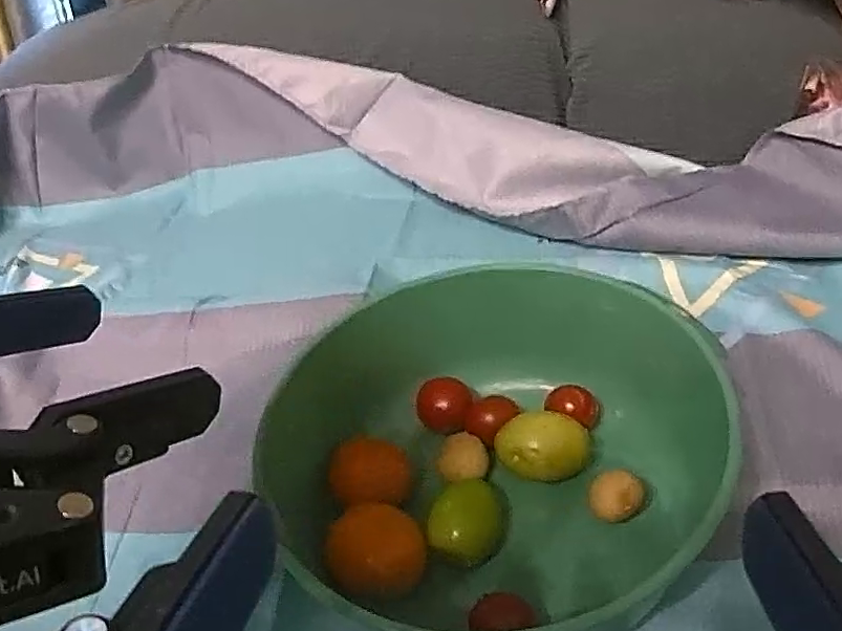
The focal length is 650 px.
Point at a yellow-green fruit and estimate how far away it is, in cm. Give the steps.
Position in the image: (540, 445)
Edges: (493, 447), (591, 447)
Apparent span = 591 − 493 = 98 px
Physical span ≈ 4.8 cm
Distance = focal length × physical span ÷ apparent span = 650 × 4.8 ÷ 98 = 31.8 cm
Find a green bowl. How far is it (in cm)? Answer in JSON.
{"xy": [666, 375], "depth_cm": 30.8}
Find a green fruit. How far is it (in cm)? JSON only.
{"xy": [467, 522], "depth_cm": 27.5}
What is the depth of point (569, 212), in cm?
45.2
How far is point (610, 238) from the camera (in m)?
0.46
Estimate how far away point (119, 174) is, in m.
0.60
